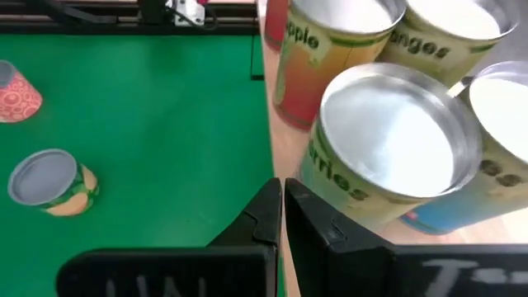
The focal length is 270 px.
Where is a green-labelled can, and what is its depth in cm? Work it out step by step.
Pixel: (54, 185)
Endpoints: (45, 210), (65, 151)
Span in the image = sqrt((65 - 45)**2 + (210 - 151)**2) = 62 px
Real span ~ 6.5 cm
Distance = focal length * real span / span in the image = 270 * 6.5 / 62 = 28.3 cm
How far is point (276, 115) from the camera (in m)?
0.231
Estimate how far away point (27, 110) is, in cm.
37.1
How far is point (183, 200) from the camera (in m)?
0.336
